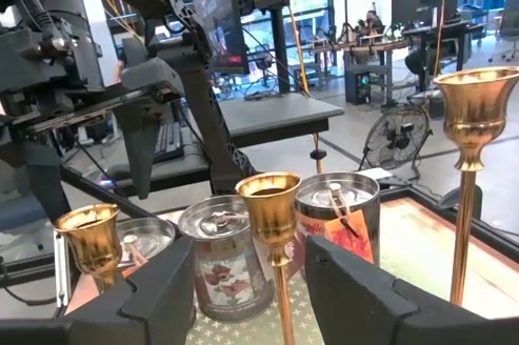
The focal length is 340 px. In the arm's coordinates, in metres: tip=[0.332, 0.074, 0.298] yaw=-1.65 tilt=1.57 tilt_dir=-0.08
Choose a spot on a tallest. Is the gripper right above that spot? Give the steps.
Tallest: pixel (476, 95)
Spot straight below the gripper: below the picture
Offset right in the picture ~ 0.111 m
Offset up in the picture ~ 0.062 m
Picture right, in the arm's axes = (cos(yaw), sin(yaw)) = (cos(-1.65), sin(-1.65)) = (-0.079, -0.997)
Picture up, in the arm's axes = (-sin(yaw), cos(yaw)) = (0.997, -0.079)
Move = offset right * picture right + offset up * picture up = 0.111 * (-0.079, -0.997) + 0.062 * (0.997, -0.079) = (0.053, -0.116) m
Target = tip + move = (0.332, 0.074) + (0.053, -0.116) = (0.385, -0.042) m
Distance to move = sqrt(0.053**2 + (-0.116)**2) = 0.128 m
Lined up (within 0.02 m)? 0.128 >= 0.02, so no
